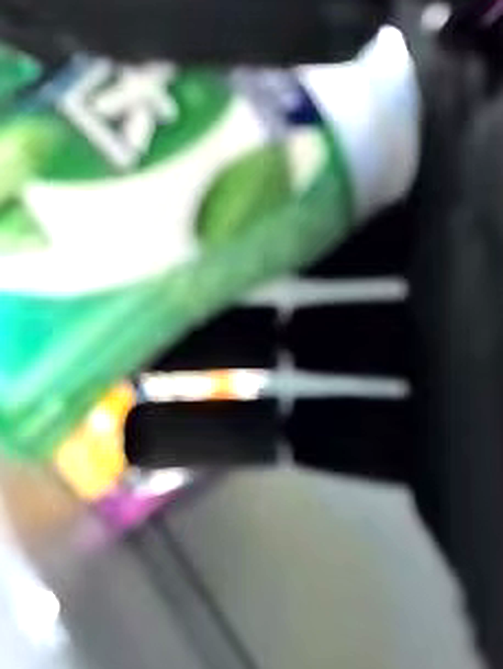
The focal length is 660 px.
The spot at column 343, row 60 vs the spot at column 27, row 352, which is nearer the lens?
The spot at column 343, row 60 is closest.
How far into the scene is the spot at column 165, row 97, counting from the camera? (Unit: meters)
Approximately 0.078 m.
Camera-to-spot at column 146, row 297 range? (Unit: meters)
It's roughly 0.079 m from the lens.
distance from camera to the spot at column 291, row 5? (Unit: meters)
It's about 0.051 m away.
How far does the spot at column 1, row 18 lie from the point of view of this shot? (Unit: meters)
That's 0.065 m.
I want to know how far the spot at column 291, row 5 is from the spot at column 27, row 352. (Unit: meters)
It comes to 0.048 m.
